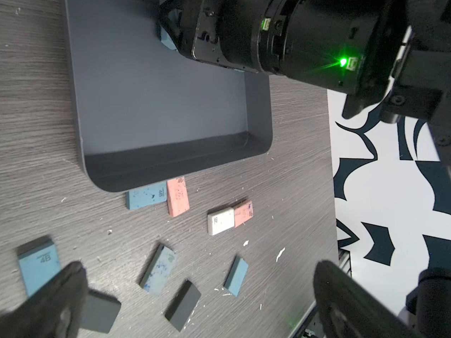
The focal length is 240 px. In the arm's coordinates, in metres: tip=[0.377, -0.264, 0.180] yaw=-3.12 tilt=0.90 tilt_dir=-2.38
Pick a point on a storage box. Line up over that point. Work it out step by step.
Storage box: pixel (162, 113)
Going straight down, the gripper lands at: (74, 214)
Offset right in the image ≈ 0.088 m
Offset up in the image ≈ 0.096 m
Image right, in the arm's axes = (cos(yaw), sin(yaw)) = (cos(-3.12), sin(-3.12)) = (-1.000, -0.022)
Image up, in the arm's axes = (-sin(yaw), cos(yaw)) = (0.022, -1.000)
Move = offset right × image right + offset up × image up = 0.088 × (-1.000, -0.022) + 0.096 × (0.022, -1.000) = (-0.086, -0.098) m
Goal = tip + move = (0.377, -0.264) + (-0.086, -0.098) = (0.291, -0.362) m
Length of the move = √((-0.086)² + (-0.098)²) = 0.130 m
Lined up before the move (within 0.02 m)? 0.130 ≥ 0.02, so no
